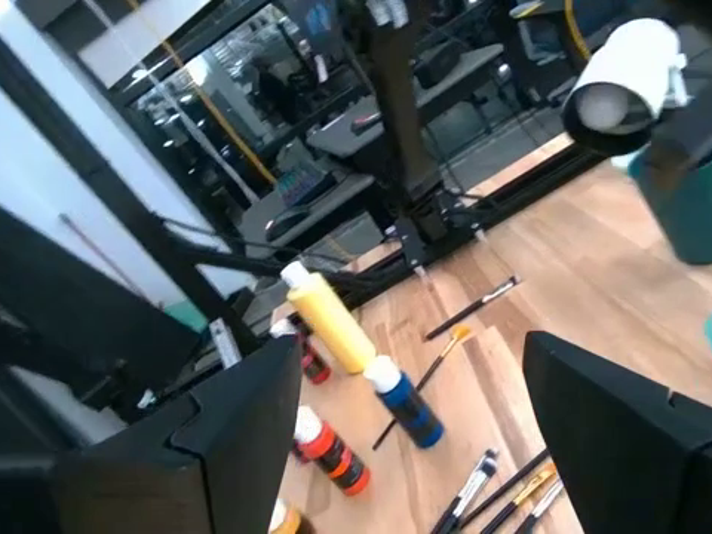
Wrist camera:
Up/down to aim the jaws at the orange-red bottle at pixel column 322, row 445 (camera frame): down
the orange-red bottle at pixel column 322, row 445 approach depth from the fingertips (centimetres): 25.7
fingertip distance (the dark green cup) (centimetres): 41.0
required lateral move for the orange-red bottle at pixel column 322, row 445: left
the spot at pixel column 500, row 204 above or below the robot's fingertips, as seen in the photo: above
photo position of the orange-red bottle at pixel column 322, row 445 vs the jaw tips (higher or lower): lower
